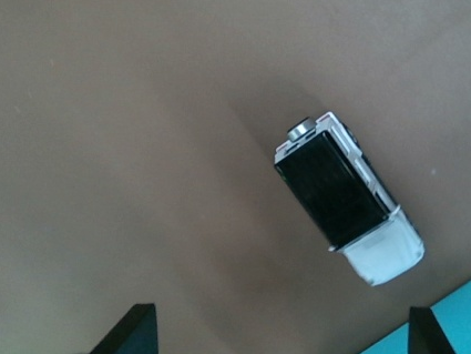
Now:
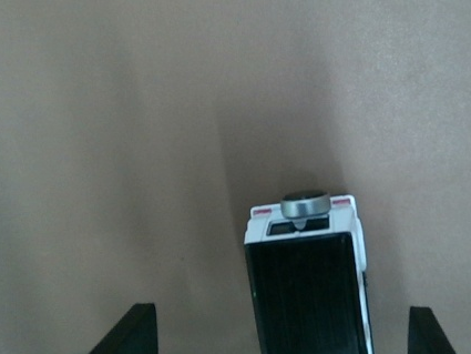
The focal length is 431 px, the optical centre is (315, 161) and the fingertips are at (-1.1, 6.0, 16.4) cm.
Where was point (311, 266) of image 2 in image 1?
[316, 159]
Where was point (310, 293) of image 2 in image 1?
[323, 175]
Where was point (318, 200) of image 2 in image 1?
[306, 122]
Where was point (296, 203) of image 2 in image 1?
[294, 130]
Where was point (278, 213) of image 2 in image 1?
[289, 143]
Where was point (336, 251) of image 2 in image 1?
[324, 143]
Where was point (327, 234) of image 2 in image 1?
[314, 137]
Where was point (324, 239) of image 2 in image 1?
[313, 140]
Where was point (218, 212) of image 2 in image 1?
[259, 162]
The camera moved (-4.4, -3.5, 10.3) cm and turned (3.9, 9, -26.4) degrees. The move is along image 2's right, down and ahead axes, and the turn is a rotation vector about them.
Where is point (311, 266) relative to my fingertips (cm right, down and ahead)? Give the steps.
Same point in image 1: (316, 159)
Lens distortion: small
With the camera's turn undone = (316, 159) rotated by (-3.9, -9, 26.4) degrees = (244, 173)
Disparity in y = 173 − 266 = -93 px
Pixels from centre = 173 − 161 = 12 px
Depth = (focal length × move down − pixels from centre × move ahead) ÷ disparity = (431 × (-3.5) − 12 × 10.3) ÷ (-93) = (-1508.5 − 123.6) ÷ (-93) = -1632.1 ÷ (-93) = 17.5 cm
Right of the camera = (x − centre x) × depth ÷ focal length = (311 − 315) × 17.5 ÷ 431 = -0.2 cm
Down from the camera = (y − centre y) × depth ÷ focal length = (266 − 161) × 17.5 ÷ 431 = 4.3 cm
Offset = (right, down, depth) − fingertips = (-0.2, 4.3, 17.5) − (-1.1, 6.0, 16.4) = (0.9, -1.7, 1.1) cm
Would closing now pinch that exact spot? maybe
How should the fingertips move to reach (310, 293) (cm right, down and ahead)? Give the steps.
Same point in image 1: (323, 175)
Lens distortion: small
With the camera's turn undone = (323, 175) rotated by (-3.9, -9, 26.4) degrees = (243, 190)
Disparity in y = 190 − 293 = -103 px
Pixels from centre = 190 − 161 = 29 px
Depth = (focal length × move down − pixels from centre × move ahead) ÷ disparity = (431 × (-3.5) − 29 × 10.3) ÷ (-103) = (-1508.5 − 298.7) ÷ (-103) = -1807.2 ÷ (-103) = 17.5 cm
Right of the camera = (x − centre x) × depth ÷ focal length = (310 − 315) × 17.5 ÷ 431 = -0.2 cm
Down from the camera = (y − centre y) × depth ÷ focal length = (293 − 161) × 17.5 ÷ 431 = 5.4 cm
Offset = (right, down, depth) − fingertips = (-0.2, 5.4, 17.5) − (-1.1, 6.0, 16.4) = (0.9, -0.6, 1.1) cm
Would closing now pinch that exact spot? maybe
